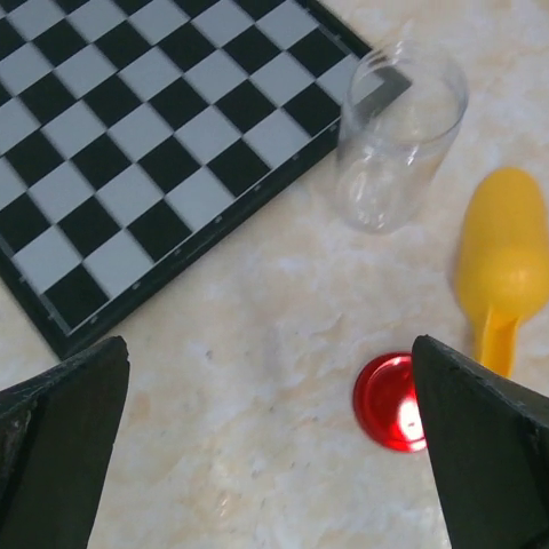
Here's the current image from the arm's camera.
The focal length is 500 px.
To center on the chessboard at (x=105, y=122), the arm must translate left.
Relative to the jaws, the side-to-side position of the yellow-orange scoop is 14.4 centimetres right.
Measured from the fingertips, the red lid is 18.9 centimetres away.
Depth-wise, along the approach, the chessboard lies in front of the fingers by 24.3 centimetres.
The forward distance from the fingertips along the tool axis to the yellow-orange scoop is 12.5 centimetres.
